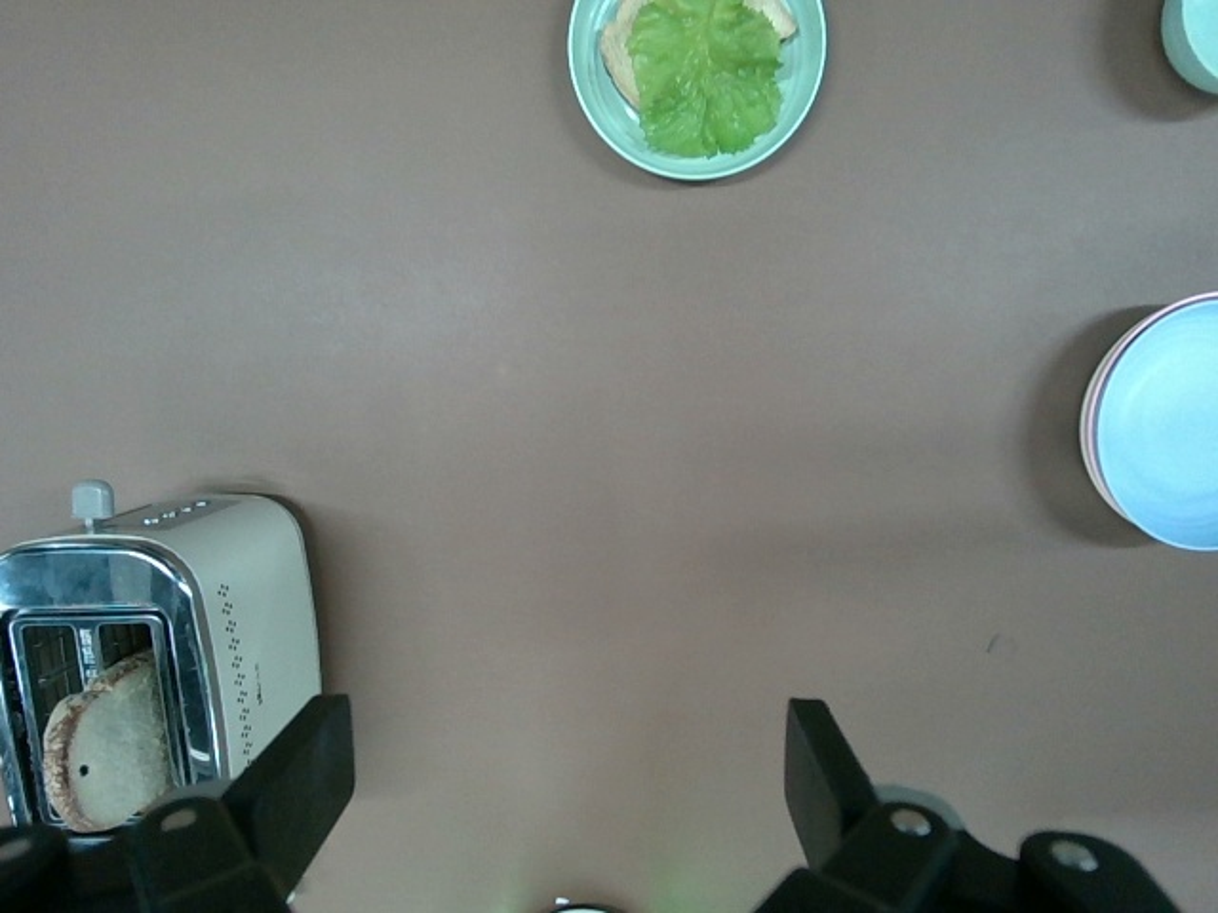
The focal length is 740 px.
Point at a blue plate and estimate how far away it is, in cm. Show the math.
Pixel: (1156, 417)
Edge pixels: (1156, 318), (1156, 537)
Size in pixels = 537 - 318 = 219 px
Physical size ≈ 17.6 cm
Depth = focal length · physical size / size in pixels = 740 · 17.6 / 219 = 59.5 cm
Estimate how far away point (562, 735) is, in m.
0.670
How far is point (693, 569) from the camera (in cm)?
64.6
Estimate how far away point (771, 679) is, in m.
0.659
